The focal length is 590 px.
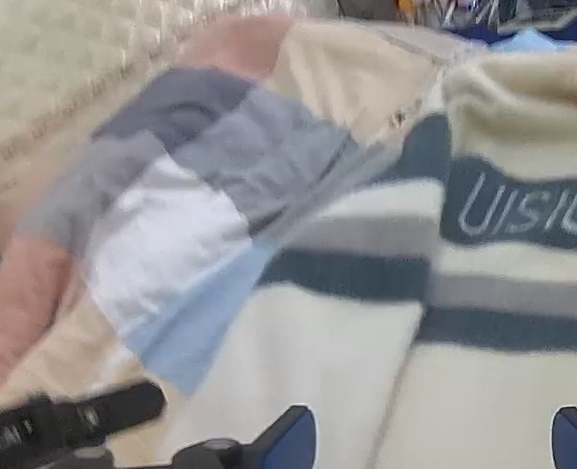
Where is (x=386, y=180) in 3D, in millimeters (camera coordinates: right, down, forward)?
(73, -41, 439)

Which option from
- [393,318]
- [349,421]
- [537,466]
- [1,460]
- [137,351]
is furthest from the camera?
[137,351]

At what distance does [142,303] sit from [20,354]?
0.137 m

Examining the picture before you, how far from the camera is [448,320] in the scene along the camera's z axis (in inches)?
13.58

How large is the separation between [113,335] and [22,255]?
0.515 ft

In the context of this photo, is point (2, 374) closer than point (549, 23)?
Yes

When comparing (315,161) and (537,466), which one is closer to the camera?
(537,466)

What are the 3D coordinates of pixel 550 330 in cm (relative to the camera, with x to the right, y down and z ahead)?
(14.7, 5.4, 30.9)

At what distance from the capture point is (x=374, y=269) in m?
0.380

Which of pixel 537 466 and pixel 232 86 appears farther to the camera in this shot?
pixel 232 86

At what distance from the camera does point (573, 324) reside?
0.304 m

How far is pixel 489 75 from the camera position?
472mm

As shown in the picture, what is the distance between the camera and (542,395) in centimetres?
27.5

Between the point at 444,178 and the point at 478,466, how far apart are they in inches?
9.03

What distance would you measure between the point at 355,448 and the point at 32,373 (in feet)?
1.083

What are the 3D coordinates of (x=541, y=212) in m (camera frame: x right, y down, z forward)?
(0.178, -0.017, 0.392)

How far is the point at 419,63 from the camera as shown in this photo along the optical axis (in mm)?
700

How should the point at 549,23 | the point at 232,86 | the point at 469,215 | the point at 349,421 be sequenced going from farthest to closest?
1. the point at 549,23
2. the point at 232,86
3. the point at 469,215
4. the point at 349,421

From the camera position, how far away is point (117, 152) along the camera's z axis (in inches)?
25.12

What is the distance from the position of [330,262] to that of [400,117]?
31.9 centimetres

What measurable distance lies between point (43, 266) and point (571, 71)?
517 mm

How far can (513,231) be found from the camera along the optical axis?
38.8 centimetres

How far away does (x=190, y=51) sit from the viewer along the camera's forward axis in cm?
84.3
